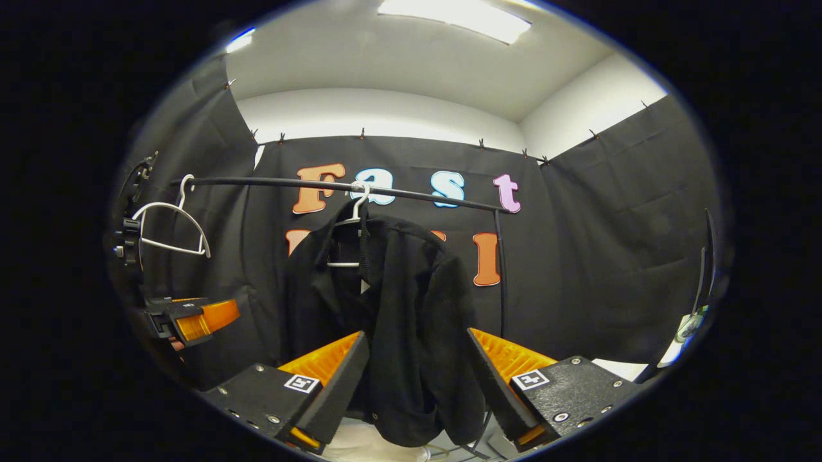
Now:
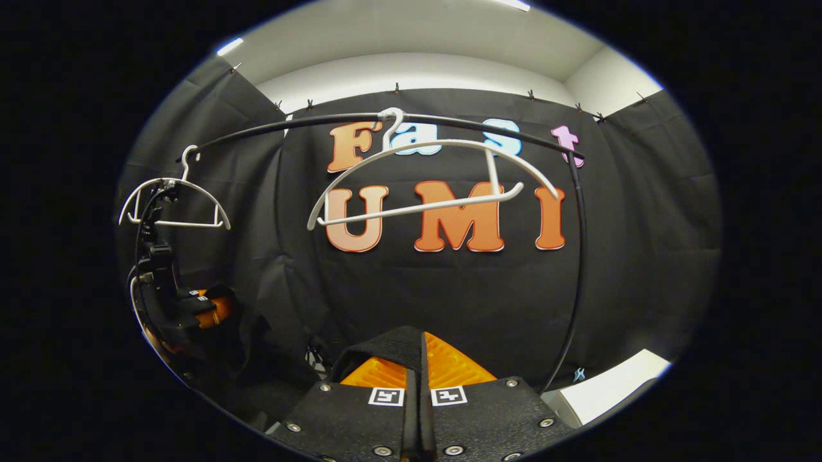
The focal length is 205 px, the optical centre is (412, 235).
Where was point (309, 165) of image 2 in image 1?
[275, 202]
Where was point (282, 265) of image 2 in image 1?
[246, 294]
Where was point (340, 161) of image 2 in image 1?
[304, 203]
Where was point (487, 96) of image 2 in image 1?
[441, 147]
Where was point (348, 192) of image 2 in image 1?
[308, 233]
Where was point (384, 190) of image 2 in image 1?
hidden
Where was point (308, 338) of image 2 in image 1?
[271, 364]
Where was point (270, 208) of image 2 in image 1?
[238, 240]
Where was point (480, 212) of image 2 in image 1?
hidden
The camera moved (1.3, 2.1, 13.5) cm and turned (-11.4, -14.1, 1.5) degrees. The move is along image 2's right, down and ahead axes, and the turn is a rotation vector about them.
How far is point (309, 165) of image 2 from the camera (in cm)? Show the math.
Match in image 1: (275, 202)
Lens distortion: too large to triangulate
Depth ≈ 92.2 cm
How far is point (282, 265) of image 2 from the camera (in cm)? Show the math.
Match in image 1: (246, 294)
Lens distortion: too large to triangulate
Depth ≈ 86.8 cm
